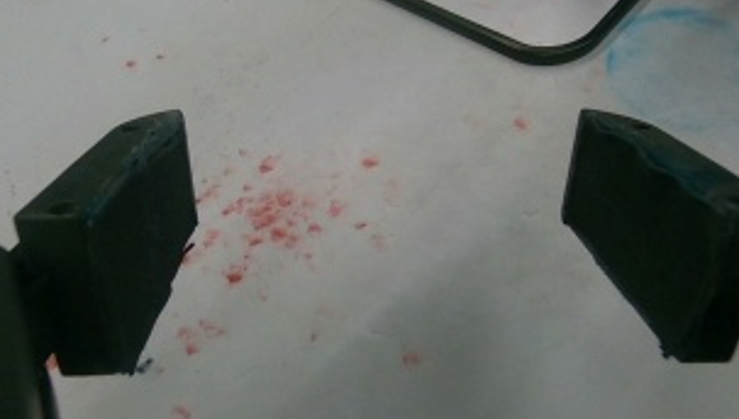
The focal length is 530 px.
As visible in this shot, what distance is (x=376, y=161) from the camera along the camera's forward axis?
0.156m

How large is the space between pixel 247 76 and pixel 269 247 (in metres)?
0.070

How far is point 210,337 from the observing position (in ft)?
0.453

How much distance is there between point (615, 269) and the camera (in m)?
0.090

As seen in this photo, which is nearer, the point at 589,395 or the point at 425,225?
the point at 589,395

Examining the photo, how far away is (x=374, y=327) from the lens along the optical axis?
0.132m

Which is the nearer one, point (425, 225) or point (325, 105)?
point (425, 225)

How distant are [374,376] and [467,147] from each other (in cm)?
6.9

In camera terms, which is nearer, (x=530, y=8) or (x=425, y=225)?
(x=425, y=225)

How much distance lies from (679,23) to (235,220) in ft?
0.490

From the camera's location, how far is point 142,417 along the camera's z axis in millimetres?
130

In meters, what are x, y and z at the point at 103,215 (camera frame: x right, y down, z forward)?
(-0.038, 0.001, 0.074)

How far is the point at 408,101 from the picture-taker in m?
0.166

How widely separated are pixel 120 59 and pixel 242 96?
0.062 m

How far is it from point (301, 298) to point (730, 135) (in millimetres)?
122

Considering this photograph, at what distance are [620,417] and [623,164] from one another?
5.9 cm

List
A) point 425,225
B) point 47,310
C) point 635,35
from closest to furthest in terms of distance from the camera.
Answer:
point 47,310, point 425,225, point 635,35

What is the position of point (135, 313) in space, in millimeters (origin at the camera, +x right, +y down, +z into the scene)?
(-37, 16, 83)

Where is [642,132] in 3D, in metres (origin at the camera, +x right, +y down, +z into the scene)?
(0.044, -0.013, 0.087)

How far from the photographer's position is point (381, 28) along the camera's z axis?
0.185m

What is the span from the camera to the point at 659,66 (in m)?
0.157

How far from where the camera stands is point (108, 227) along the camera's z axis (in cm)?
7.5

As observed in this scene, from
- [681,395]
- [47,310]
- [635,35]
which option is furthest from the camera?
[635,35]
